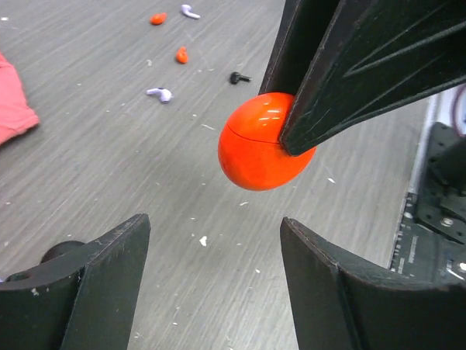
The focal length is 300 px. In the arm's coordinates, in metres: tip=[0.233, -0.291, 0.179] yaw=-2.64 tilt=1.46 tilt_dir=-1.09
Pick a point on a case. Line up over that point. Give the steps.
Case: at (259, 146)
Going straight down, the gripper lands at: (187, 297)
Error right in the picture: about 0.014 m
Error up in the picture: about 0.017 m
Picture right, in the arm's axes = (cos(yaw), sin(yaw)) = (cos(-2.64), sin(-2.64)) = (-0.877, -0.481)
Picture up, in the arm's axes = (-sin(yaw), cos(yaw)) = (0.481, -0.877)
Move = error right * picture right + error up * picture up = 0.014 * (-0.877, -0.481) + 0.017 * (0.481, -0.877) = (-0.004, -0.022) m
Target = tip + move = (0.233, -0.291) + (-0.004, -0.022) = (0.229, -0.313) m
Distance to move = sqrt((-0.004)^2 + (-0.022)^2) = 0.022 m
Lined up before the move (within 0.02 m)? 0.022 >= 0.02, so no
